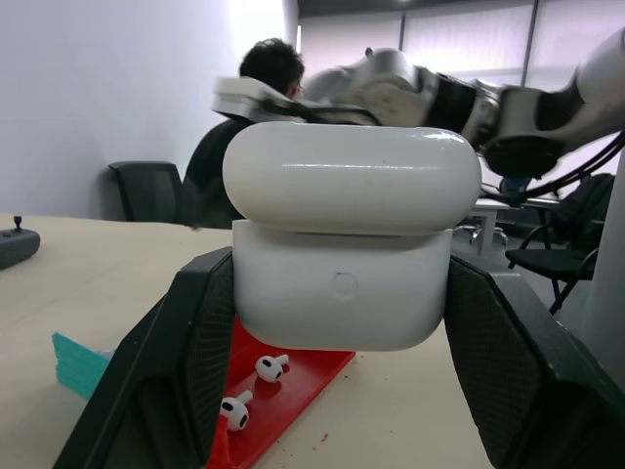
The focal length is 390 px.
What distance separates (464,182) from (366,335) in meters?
0.039

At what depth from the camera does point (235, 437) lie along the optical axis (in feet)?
0.766

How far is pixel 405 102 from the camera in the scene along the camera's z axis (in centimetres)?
30.9

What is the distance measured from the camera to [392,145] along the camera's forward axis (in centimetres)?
8.0

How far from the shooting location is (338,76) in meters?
0.310

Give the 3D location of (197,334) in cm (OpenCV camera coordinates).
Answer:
(-1.9, 1.7, 6.5)

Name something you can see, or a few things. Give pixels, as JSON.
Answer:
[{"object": "person", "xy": [266, 68]}]

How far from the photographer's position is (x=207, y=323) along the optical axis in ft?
0.233

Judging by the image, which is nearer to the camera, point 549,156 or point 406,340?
point 406,340

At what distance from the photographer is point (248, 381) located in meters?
0.289

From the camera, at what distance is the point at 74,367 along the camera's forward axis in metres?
0.267

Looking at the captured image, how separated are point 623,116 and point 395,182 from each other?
0.322m

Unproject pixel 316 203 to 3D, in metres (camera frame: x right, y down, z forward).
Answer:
(0.001, -0.007, 0.078)

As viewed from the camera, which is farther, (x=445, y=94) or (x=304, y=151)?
(x=445, y=94)

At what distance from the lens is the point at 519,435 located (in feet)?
0.207

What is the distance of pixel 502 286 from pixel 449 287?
0.020 meters

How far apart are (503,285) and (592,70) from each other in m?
0.317
